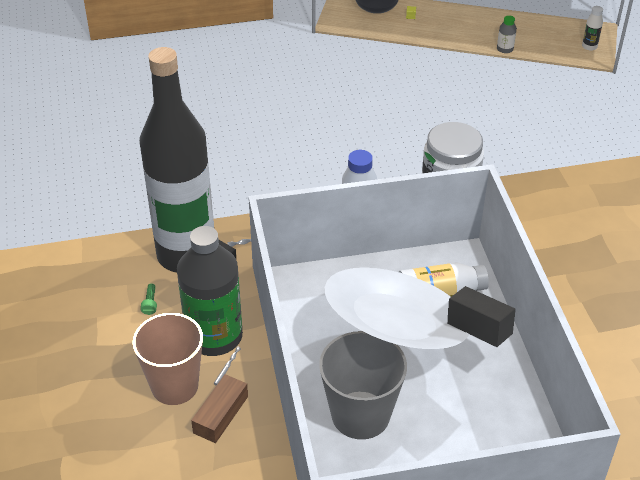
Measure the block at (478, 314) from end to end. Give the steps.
Actual size ~ 7.4 cm
Endpoints: (449, 301), (512, 330)
Apparent size = sqrt((512 - 449)**2 + (330 - 301)**2) = 69 px
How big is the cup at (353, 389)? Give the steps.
Actual size ~ 10.9 cm
Endpoints: (339, 431), (373, 336)
Apparent size = sqrt((373 - 339)**2 + (431 - 336)**2) = 101 px
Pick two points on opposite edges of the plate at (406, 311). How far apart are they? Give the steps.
Actual size ~ 15.0 cm
Endpoints: (326, 284), (456, 328)
Apparent size = sqrt((456 - 326)**2 + (328 - 284)**2) = 137 px
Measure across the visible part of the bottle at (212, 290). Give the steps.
Actual size ~ 6.5 cm
Endpoints: (180, 293), (239, 288)
Apparent size = sqrt((239 - 180)**2 + (293 - 288)**2) = 59 px
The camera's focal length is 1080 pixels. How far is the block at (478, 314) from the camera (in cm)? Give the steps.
Distance from the camera = focal length * actual size / apparent size = 1080 * 7.4 / 69 = 115.8 cm
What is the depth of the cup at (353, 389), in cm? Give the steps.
Distance from the camera = focal length * actual size / apparent size = 1080 * 10.9 / 101 = 116.6 cm
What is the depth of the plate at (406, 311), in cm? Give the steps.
Distance from the camera = focal length * actual size / apparent size = 1080 * 15.0 / 137 = 118.2 cm
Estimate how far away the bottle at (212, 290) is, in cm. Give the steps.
Distance from the camera = focal length * actual size / apparent size = 1080 * 6.5 / 59 = 119.0 cm
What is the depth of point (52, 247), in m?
1.38
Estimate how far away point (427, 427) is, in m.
1.18
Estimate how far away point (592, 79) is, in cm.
294.9
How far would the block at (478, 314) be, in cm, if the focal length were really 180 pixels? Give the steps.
Distance from the camera = focal length * actual size / apparent size = 180 * 7.4 / 69 = 19.3 cm
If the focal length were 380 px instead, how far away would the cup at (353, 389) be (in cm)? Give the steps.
Distance from the camera = focal length * actual size / apparent size = 380 * 10.9 / 101 = 41.0 cm
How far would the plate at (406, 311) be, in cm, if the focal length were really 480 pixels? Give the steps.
Distance from the camera = focal length * actual size / apparent size = 480 * 15.0 / 137 = 52.6 cm
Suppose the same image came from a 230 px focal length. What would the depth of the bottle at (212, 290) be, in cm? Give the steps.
Distance from the camera = focal length * actual size / apparent size = 230 * 6.5 / 59 = 25.3 cm
